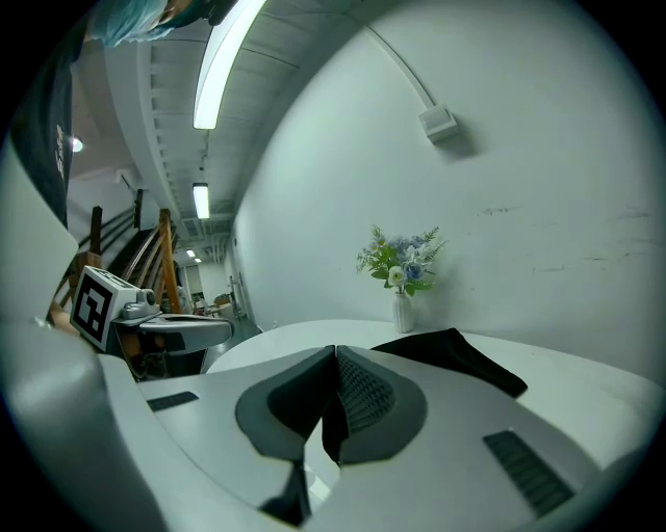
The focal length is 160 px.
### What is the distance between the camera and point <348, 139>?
around 0.570 m

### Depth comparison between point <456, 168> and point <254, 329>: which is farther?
point <254, 329>

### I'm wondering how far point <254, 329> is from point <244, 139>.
around 3.084 m

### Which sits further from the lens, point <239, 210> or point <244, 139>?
point <239, 210>

